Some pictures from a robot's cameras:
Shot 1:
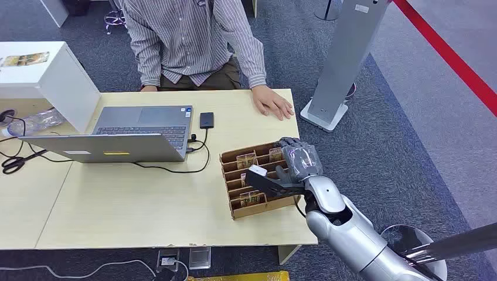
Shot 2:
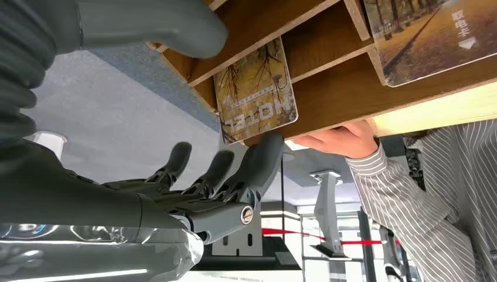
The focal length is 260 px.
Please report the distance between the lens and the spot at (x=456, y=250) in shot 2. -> 37.6 centimeters
